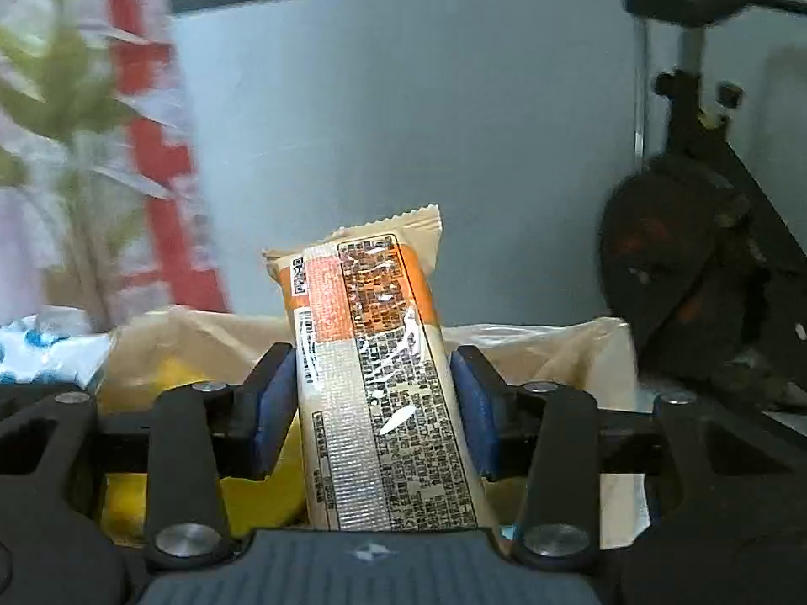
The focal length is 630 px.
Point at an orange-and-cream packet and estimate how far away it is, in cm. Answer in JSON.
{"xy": [384, 445], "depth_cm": 11.4}
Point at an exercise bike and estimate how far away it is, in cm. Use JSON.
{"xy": [716, 289], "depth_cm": 112.0}
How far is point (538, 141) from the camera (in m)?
1.426
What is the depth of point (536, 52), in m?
1.394
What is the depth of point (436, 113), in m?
1.330
